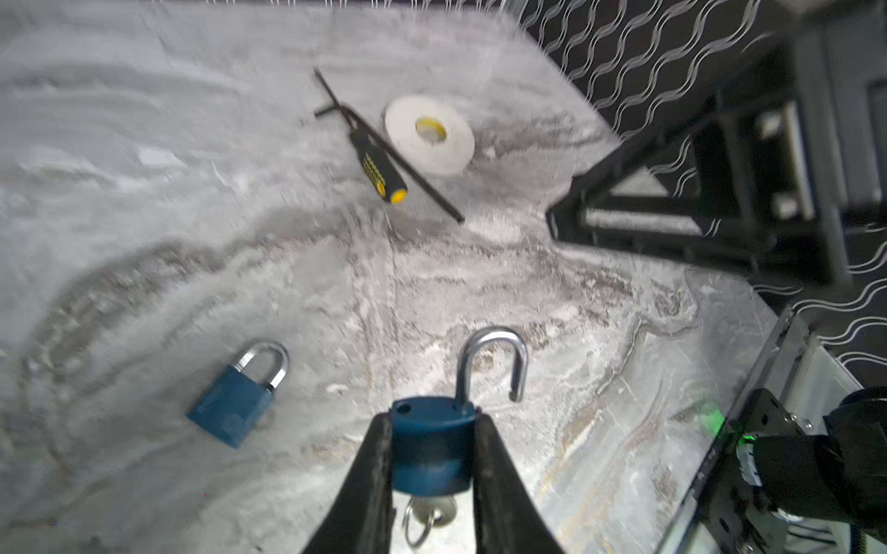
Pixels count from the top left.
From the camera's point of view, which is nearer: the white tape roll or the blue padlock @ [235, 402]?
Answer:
the blue padlock
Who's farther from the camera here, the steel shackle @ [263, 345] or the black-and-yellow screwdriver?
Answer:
the black-and-yellow screwdriver
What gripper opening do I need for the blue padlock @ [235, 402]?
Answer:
36 mm
